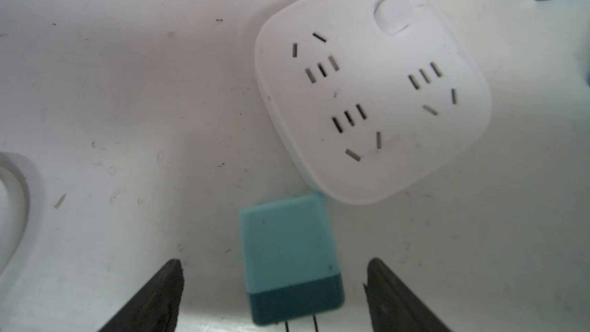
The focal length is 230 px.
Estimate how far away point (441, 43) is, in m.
0.11
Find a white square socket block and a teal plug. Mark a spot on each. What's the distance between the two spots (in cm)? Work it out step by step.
White square socket block: at (371, 81), depth ≈ 11.0 cm
Teal plug: at (291, 262), depth ≈ 9.9 cm
Difference across the image ≈ 8.4 cm
Depth difference = 11.0 - 9.9 = 1.1 cm
Straight-line distance = √(difference across the image² + depth difference²) = √(8.4² + 1.1²) = 8.5 cm
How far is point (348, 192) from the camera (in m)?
0.10
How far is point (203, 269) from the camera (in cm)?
12.2
